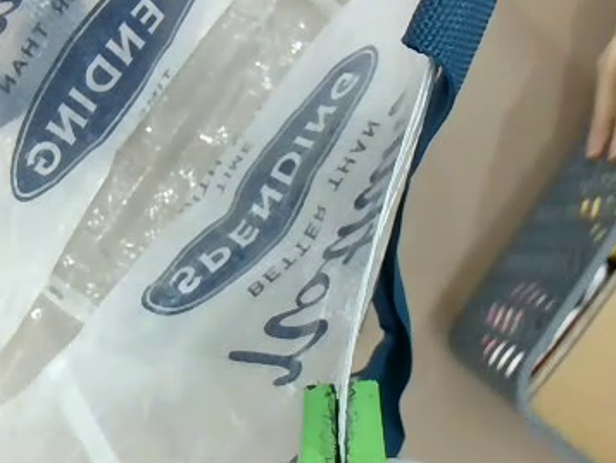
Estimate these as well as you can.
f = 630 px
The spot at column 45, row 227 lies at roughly 0.312 m from the camera.
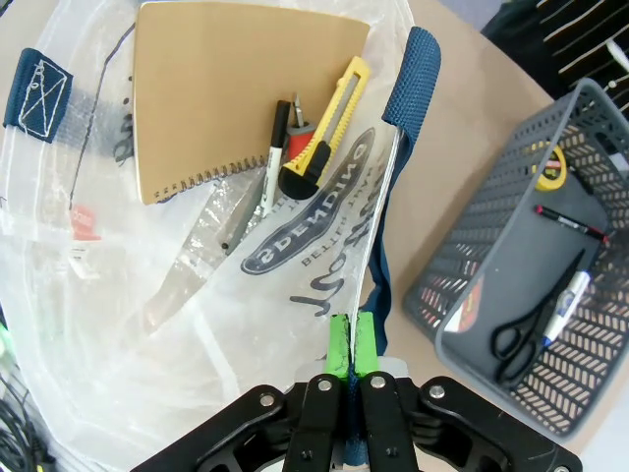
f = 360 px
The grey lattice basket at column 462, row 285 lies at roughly 0.274 m from the camera.
